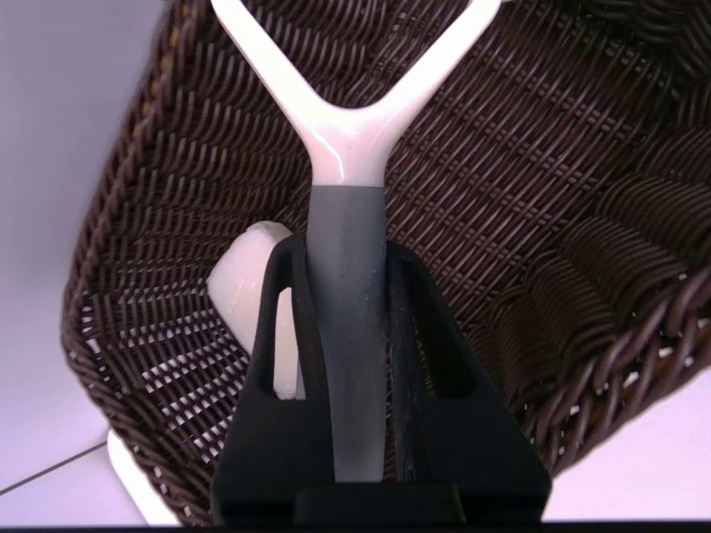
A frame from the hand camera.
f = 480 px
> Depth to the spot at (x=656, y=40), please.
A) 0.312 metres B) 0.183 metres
B
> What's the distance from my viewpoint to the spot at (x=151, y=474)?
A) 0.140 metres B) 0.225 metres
B
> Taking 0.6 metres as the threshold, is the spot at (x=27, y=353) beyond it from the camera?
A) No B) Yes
A
